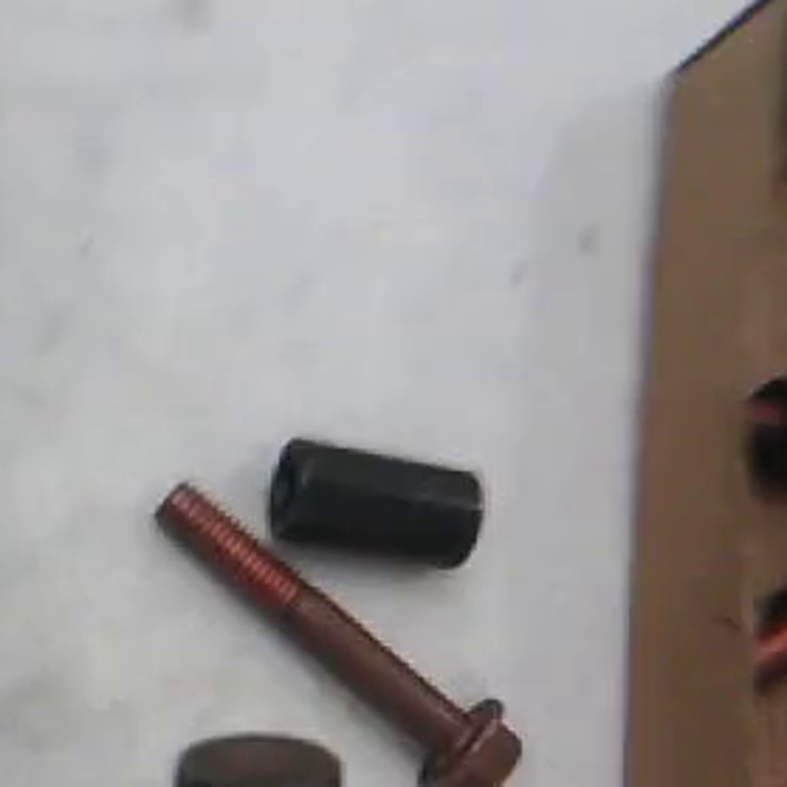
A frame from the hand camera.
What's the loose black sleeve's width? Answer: 0.7 inches
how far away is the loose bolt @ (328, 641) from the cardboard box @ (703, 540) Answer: 2.7 inches
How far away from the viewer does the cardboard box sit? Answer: 9.4 inches
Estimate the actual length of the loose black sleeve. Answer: 1.4 inches
